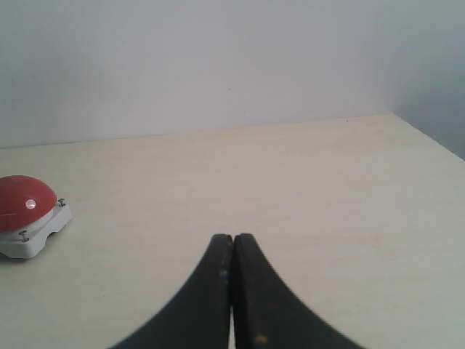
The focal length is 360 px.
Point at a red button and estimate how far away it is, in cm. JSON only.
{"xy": [23, 203], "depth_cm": 39.5}
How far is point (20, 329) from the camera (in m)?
0.322
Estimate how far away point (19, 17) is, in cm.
58.3
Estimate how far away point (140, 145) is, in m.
0.663
